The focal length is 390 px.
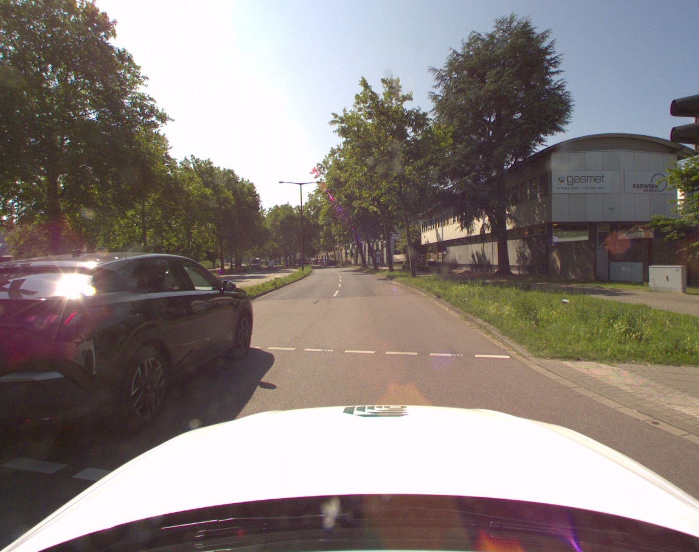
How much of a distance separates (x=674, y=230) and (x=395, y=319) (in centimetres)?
1462

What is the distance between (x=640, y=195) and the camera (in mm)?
25183

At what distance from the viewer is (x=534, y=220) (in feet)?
91.5

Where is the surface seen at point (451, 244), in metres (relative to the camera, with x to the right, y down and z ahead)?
(13.65, -4.14, 50.85)

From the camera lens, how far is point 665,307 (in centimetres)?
1059

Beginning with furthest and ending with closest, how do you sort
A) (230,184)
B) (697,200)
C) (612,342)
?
(230,184) → (697,200) → (612,342)

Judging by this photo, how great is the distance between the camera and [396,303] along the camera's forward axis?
12563mm

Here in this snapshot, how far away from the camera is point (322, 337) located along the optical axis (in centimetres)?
754

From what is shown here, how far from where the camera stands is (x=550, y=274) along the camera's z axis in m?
26.9

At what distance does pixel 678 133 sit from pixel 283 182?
1842 inches

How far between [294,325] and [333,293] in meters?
8.53

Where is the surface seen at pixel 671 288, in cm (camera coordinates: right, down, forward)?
(1234, 46, 1431)

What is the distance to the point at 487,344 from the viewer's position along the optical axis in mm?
6476

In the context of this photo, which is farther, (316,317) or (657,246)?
(657,246)

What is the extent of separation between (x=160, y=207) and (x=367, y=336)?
34.1 metres

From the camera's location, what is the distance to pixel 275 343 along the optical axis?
7259 mm

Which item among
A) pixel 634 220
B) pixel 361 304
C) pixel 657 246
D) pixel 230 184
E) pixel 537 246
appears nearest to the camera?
pixel 361 304

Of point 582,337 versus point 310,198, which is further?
point 310,198

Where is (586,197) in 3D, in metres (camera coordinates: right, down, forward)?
(15.96, -5.23, 25.18)

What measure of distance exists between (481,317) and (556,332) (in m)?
2.07

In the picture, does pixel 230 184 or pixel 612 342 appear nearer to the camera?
pixel 612 342

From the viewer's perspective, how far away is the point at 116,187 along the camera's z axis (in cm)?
2582

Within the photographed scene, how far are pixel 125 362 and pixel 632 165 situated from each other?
103 feet
